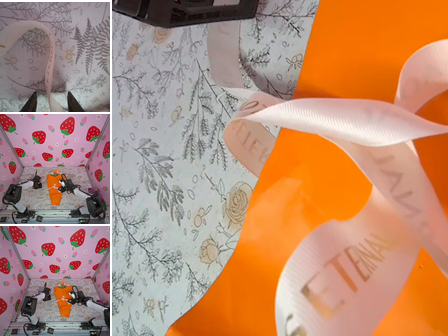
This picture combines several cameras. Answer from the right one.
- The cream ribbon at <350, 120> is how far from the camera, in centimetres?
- 15.3 cm or so.
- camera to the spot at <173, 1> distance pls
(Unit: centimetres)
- I'd say 24.8 cm.
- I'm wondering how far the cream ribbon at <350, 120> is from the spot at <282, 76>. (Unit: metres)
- approx 0.132 m
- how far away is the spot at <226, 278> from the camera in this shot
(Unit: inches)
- I'd say 8.0 in.
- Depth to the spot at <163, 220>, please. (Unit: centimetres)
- Roughly 32.1 cm from the viewpoint.
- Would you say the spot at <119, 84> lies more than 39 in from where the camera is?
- no
